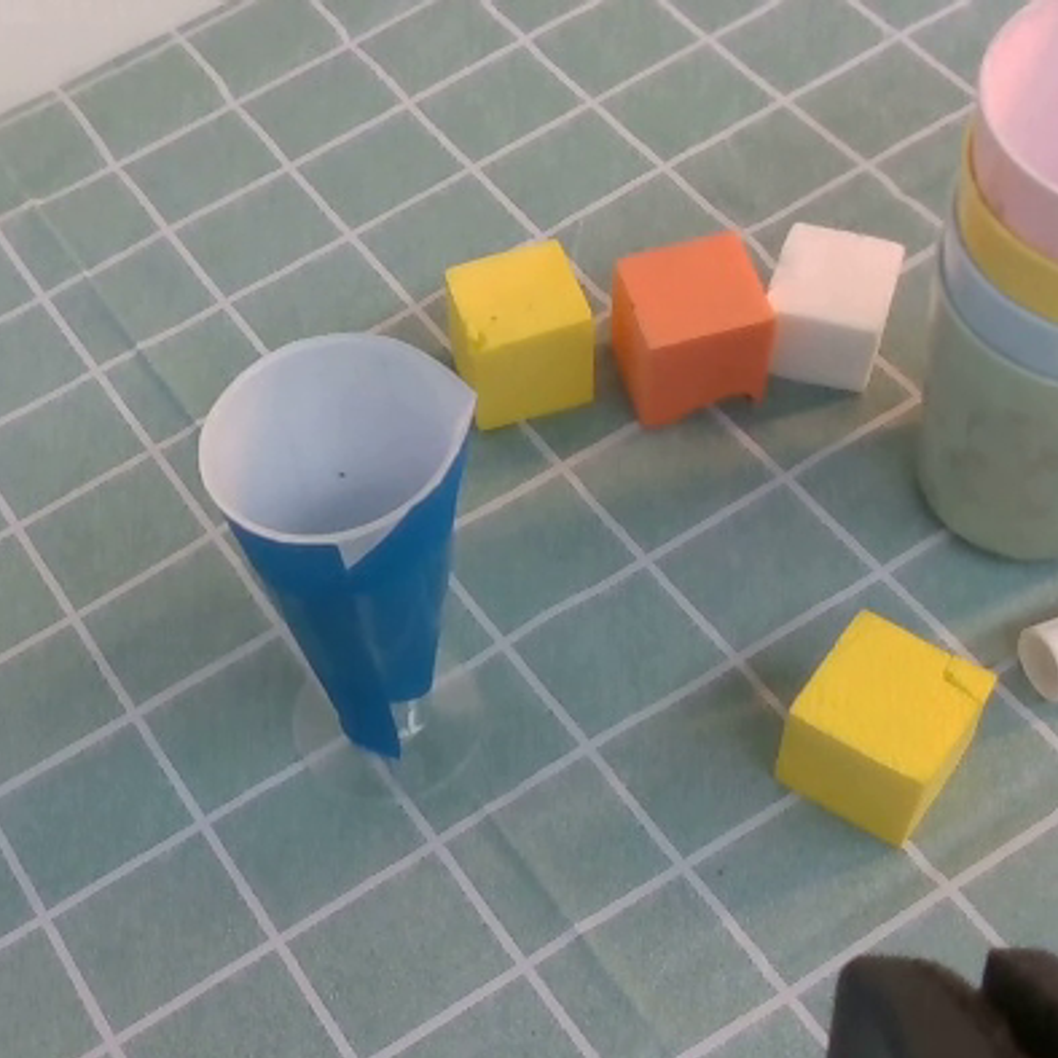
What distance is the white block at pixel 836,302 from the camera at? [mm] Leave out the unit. 458
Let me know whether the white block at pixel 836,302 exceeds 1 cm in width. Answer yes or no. yes
